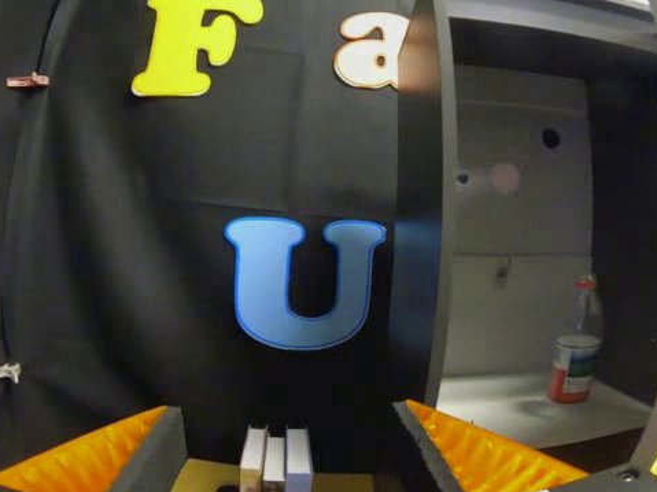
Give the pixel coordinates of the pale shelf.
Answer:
(506,409)

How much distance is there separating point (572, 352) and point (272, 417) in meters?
0.61

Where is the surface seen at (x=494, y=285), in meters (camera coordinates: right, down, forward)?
(0.282, 0.081, 0.707)

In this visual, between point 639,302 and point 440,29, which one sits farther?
point 639,302

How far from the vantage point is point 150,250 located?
0.84m

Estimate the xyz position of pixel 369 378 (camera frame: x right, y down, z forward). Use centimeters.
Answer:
(9.0, 31.8, 88.2)

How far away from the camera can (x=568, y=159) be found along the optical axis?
0.71 m

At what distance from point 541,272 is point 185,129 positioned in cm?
75.9

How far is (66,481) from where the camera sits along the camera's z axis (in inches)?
3.42

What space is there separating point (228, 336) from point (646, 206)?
80.1 centimetres

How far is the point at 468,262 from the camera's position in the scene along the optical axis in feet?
2.31

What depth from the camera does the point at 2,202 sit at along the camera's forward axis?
71.2cm

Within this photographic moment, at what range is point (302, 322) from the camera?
86.4cm

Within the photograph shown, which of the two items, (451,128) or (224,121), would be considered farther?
(224,121)

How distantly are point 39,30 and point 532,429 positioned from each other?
127.3cm

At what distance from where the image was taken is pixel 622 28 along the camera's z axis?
0.44 meters

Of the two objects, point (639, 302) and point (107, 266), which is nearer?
point (639, 302)

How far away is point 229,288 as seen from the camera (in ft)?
2.82
